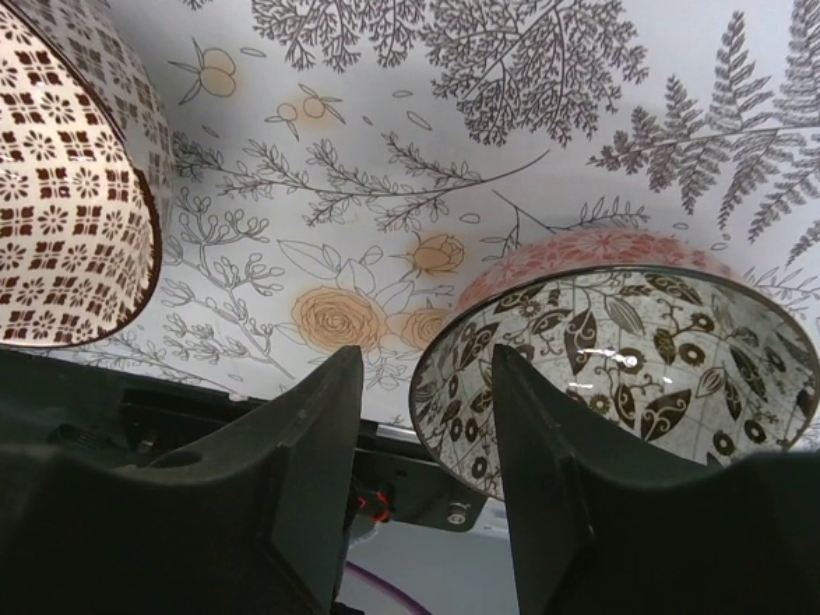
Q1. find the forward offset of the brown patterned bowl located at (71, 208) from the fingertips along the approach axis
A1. approx. 5.3 cm

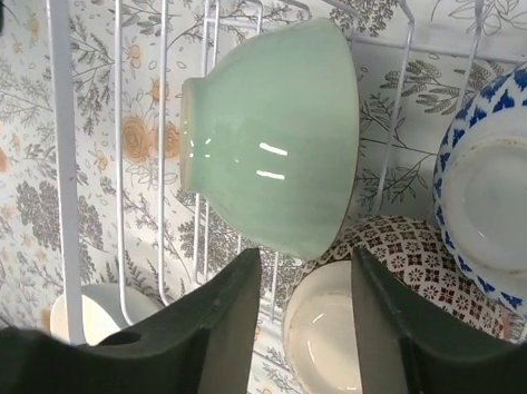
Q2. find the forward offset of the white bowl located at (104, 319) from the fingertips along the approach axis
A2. approx. 6.6 cm

